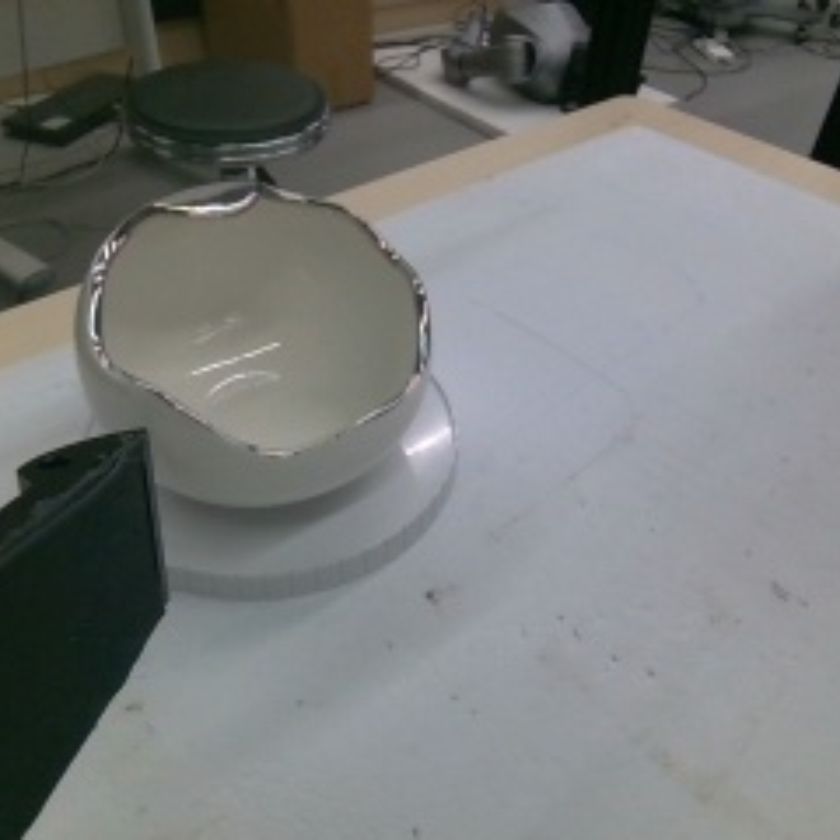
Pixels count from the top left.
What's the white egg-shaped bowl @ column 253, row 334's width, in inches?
5.0
